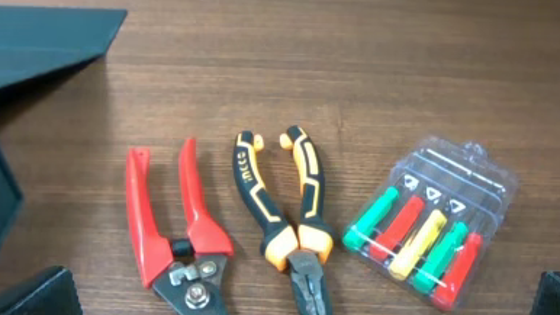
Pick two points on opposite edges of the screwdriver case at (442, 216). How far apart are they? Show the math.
Actual span ≈ 7.3 cm
Edges: (386, 180), (488, 246)
Span in pixels = √((488 - 386)² + (246 - 180)²) = 121 px
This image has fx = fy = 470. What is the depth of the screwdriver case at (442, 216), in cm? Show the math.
Depth = focal length × actual span / span in pixels = 470 × 7.3 / 121 = 28.4 cm
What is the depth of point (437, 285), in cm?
25.3
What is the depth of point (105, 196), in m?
0.298
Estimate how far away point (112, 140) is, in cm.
33.7
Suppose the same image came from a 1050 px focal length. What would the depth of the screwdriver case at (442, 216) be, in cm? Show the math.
Depth = focal length × actual span / span in pixels = 1050 × 7.3 / 121 = 63.3 cm
